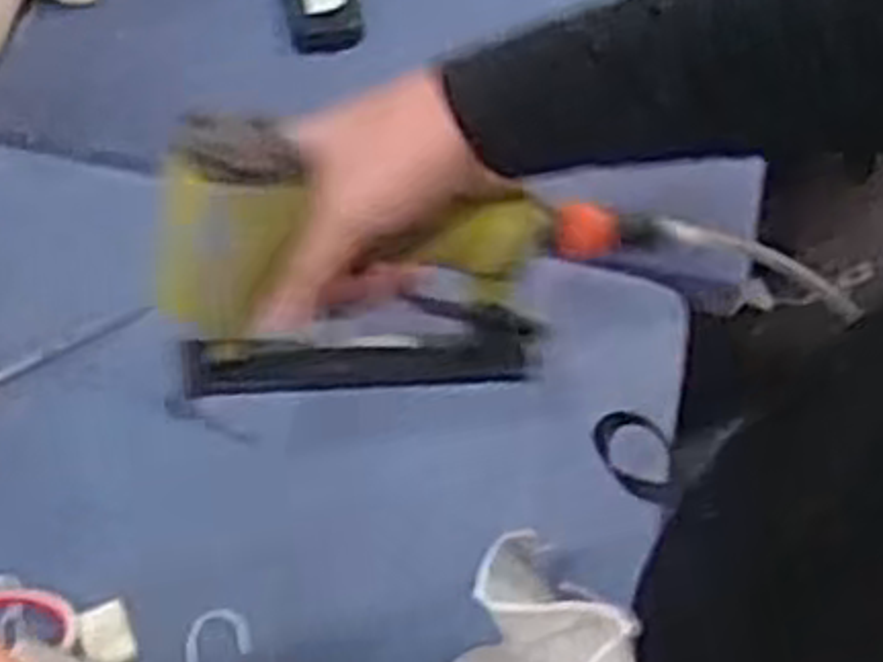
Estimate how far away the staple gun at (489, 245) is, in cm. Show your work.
Edge pixels: (158, 245), (553, 245)
Physical size ≈ 18.1 cm
Apparent size = 553 − 158 = 395 px
Focal length ≈ 1460 px
Distance from the camera = focal length × physical size / apparent size = 1460 × 18.1 / 395 = 66.9 cm
